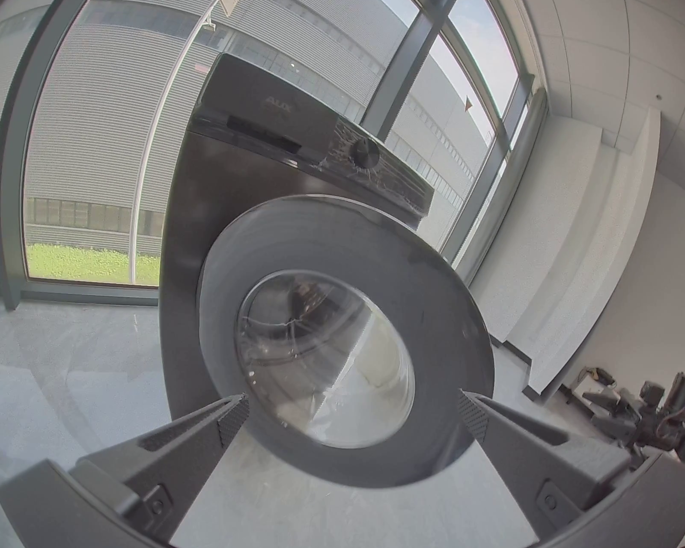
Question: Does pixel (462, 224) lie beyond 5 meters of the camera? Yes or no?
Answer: No

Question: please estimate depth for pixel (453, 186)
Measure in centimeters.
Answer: Depth: 167.2 centimeters.

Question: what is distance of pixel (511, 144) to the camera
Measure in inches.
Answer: 68.6 inches from the camera.

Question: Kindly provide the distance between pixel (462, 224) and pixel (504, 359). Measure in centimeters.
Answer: About 145.2 centimeters.

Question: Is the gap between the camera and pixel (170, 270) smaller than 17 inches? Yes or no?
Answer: Yes

